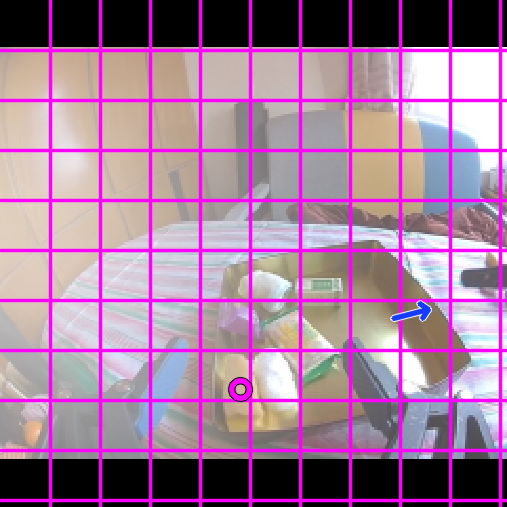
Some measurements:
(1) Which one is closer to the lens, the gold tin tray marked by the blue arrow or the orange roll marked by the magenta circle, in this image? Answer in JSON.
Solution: {"estimate": "orange roll"}
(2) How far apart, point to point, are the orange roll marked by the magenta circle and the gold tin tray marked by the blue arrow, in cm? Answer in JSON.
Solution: {"estimate_cm": 25.0}
